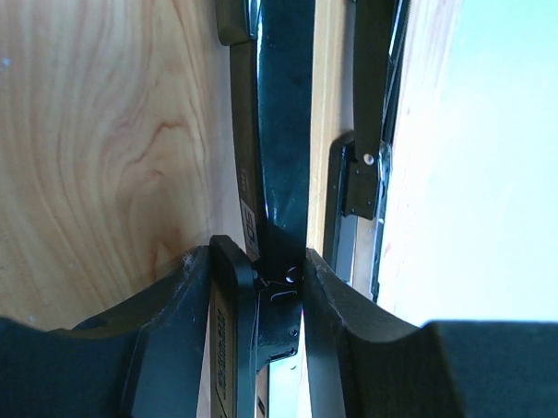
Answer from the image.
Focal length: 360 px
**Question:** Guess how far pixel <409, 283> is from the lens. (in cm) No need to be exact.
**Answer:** roughly 49 cm

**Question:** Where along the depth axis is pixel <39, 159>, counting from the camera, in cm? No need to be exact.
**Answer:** roughly 9 cm

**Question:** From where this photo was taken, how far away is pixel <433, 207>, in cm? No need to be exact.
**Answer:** roughly 43 cm

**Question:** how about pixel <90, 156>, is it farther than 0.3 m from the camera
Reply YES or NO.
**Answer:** NO

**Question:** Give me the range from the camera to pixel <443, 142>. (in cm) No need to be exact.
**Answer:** roughly 39 cm

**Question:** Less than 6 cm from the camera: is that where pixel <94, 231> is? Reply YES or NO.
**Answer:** NO

